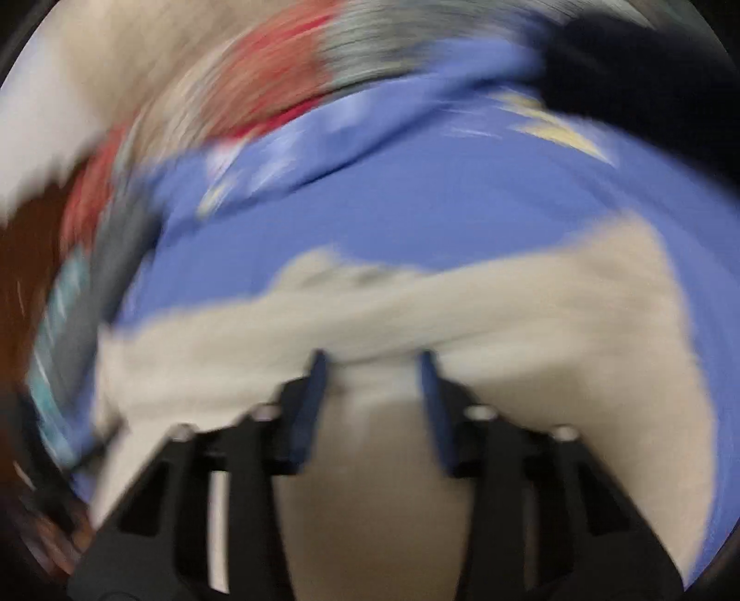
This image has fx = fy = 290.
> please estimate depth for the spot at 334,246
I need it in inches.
7.7
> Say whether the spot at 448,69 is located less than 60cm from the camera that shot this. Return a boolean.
True
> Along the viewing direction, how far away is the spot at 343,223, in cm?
20.3
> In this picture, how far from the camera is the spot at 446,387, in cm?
9.0
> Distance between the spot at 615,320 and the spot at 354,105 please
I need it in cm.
29.3
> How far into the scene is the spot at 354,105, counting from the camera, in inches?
10.0
